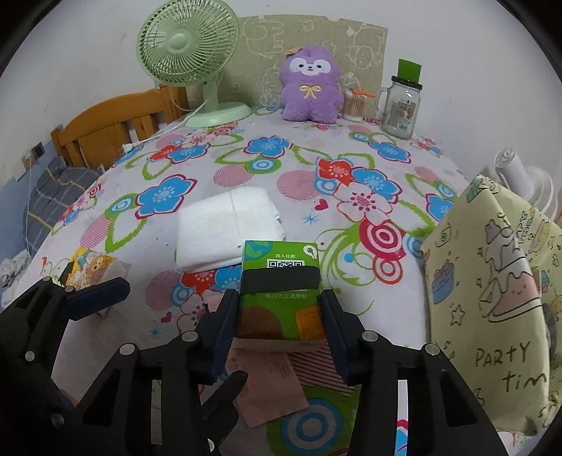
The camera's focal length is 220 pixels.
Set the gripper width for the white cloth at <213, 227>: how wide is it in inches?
3.5
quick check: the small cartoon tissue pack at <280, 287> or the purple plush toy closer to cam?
small cartoon tissue pack
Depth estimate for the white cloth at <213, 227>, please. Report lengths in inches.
6.7
